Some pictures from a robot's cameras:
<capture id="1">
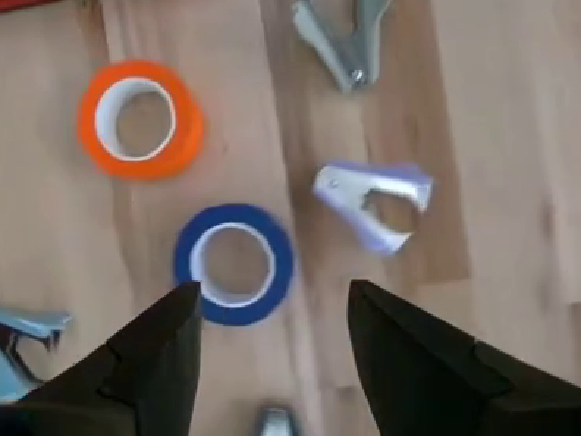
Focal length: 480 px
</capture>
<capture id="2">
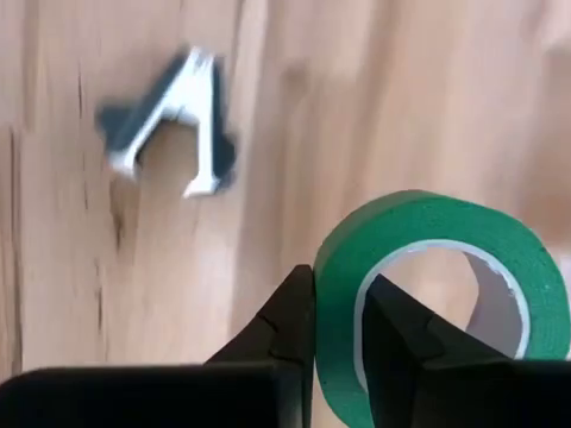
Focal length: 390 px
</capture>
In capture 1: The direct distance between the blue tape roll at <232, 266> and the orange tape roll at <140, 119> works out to 9.7cm.
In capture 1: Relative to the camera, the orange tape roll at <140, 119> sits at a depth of 26.0cm.
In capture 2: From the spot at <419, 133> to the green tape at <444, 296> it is 8.2cm.
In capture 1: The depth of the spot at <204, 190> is 26.0cm.
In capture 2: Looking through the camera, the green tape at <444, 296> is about 19.1cm away.
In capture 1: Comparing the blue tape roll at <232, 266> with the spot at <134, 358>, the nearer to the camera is the spot at <134, 358>.
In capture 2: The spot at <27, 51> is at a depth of 15.8cm.
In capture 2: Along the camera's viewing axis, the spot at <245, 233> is 17.8cm out.
